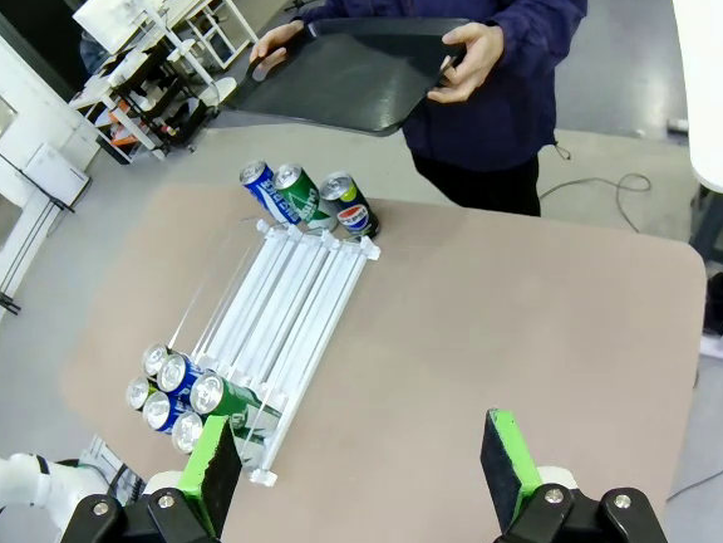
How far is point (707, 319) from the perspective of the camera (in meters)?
1.144

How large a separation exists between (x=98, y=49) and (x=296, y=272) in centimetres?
367.4

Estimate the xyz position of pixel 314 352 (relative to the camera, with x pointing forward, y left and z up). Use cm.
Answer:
(64.3, 6.7, -11.5)

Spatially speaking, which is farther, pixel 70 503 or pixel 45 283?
pixel 45 283

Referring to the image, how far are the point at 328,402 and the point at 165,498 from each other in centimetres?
52.9

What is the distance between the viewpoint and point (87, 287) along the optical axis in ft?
9.015

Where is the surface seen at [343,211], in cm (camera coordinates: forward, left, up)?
(65.0, 2.6, 8.5)

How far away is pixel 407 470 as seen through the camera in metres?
0.513

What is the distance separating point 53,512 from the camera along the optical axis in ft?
2.407

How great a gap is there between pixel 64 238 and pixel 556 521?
415.1 centimetres

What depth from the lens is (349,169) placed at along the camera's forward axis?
216.7cm

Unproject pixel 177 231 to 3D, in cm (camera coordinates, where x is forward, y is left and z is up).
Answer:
(95.9, 40.8, 8.9)

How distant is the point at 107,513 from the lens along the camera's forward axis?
7.9 centimetres

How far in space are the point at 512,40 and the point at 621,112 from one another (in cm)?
157.5

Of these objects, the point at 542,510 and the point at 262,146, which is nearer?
the point at 542,510

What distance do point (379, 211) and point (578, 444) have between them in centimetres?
45.7

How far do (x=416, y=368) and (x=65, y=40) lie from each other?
4.676 metres

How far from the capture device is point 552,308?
0.537 m

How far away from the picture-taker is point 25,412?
8.136ft

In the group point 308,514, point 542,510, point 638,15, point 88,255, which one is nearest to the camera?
point 542,510

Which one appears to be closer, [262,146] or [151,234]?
[151,234]

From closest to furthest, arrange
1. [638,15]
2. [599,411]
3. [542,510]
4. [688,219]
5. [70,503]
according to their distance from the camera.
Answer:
[542,510] → [599,411] → [70,503] → [688,219] → [638,15]

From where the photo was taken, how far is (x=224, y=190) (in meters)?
0.958
